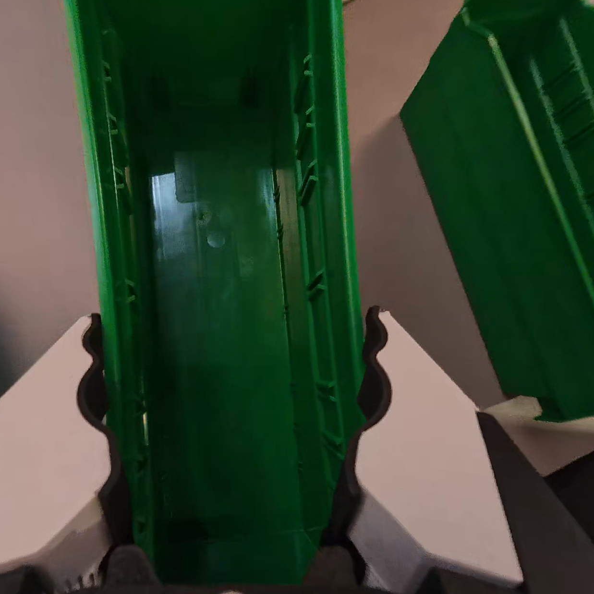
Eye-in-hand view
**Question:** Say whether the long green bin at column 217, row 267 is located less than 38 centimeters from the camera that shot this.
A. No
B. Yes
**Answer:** B

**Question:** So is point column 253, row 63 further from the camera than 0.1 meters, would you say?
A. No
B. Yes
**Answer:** B

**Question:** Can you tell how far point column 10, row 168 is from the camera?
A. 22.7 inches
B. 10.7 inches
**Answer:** B

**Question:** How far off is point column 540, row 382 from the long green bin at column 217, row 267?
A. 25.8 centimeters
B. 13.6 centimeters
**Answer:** A

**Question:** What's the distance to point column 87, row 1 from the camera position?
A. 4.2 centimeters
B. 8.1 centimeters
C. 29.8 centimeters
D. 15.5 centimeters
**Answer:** D

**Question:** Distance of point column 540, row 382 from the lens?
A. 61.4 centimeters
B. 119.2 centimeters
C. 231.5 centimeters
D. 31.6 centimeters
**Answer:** D

